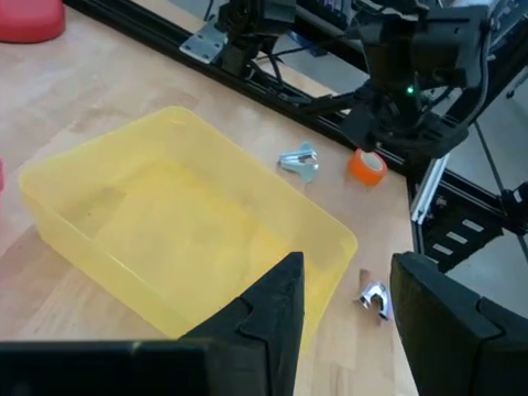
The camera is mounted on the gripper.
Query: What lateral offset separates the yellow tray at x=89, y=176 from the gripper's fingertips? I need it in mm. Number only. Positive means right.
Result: -221
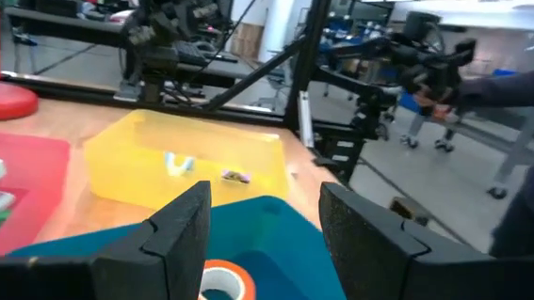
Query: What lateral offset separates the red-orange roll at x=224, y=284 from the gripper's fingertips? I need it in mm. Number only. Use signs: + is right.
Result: -20
